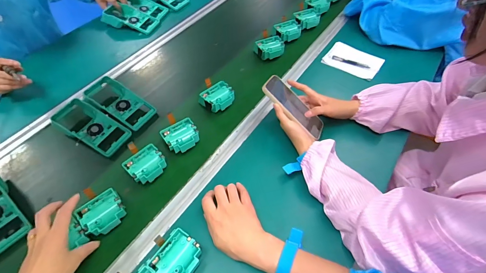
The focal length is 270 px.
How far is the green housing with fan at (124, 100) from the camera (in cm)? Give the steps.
Edges: (92, 85), (148, 121)
Actual size parallel to the image plane ≈ 17.3 cm
Size in the image = √((148 - 92)² + (121 - 85)²) = 67 px
Depth = focal length · actual size / size in the image = 270 · 17.3 / 67 = 69.7 cm
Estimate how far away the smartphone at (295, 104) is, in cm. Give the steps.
Edges: (267, 80), (320, 134)
Actual size parallel to the image plane ≈ 16.9 cm
Size in the image = √((320 - 267)² + (134 - 80)²) = 76 px
Depth = focal length · actual size / size in the image = 270 · 16.9 / 76 = 60.0 cm
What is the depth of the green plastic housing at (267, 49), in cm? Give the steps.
Edges: (254, 47), (284, 47)
Actual size parallel to the image plane ≈ 9.2 cm
Size in the image = 284 - 254 = 30 px
Depth = focal length · actual size / size in the image = 270 · 9.2 / 30 = 82.8 cm
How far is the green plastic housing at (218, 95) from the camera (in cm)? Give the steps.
Edges: (203, 106), (232, 87)
Actual size parallel to the image plane ≈ 8.7 cm
Size in the image = √((232 - 203)² + (106 - 87)²) = 35 px
Depth = focal length · actual size / size in the image = 270 · 8.7 / 35 = 67.1 cm
